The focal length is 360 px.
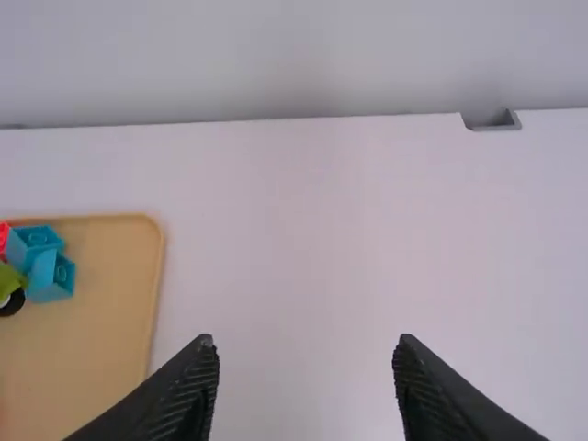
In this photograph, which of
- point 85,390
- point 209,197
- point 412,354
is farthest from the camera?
point 209,197

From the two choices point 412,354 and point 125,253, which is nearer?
point 412,354

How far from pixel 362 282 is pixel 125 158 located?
284 mm

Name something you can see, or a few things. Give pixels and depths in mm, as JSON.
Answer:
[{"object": "tan tray", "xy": [106, 349], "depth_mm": 284}]

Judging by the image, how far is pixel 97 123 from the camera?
1.427 feet

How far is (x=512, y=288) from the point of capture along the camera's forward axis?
1.031 ft

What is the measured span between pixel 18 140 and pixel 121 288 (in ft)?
0.80

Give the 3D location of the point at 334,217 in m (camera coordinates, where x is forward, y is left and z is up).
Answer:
(0.351, -0.032, 0.007)

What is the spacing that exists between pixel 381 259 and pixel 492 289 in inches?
3.93

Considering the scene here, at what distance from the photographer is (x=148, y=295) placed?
305mm

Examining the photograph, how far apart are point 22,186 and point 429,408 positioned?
443 millimetres

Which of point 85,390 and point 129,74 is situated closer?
point 85,390

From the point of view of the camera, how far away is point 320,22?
0.35 meters

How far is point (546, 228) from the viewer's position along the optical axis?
345 mm

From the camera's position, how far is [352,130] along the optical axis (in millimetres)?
410

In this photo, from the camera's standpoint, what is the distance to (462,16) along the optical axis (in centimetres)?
34.7

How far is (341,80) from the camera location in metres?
0.41

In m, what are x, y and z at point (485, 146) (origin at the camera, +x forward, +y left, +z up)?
(0.399, -0.205, 0.087)
